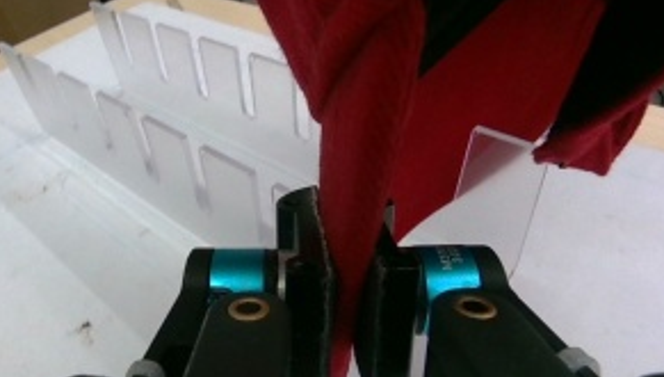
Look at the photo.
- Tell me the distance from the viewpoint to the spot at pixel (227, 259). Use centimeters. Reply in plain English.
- Estimated at 8.6 cm.
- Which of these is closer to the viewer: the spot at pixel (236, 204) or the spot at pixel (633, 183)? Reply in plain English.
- The spot at pixel (236, 204) is the nearer one.
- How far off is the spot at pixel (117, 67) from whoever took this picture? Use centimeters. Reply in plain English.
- Somewhere near 33.9 cm.
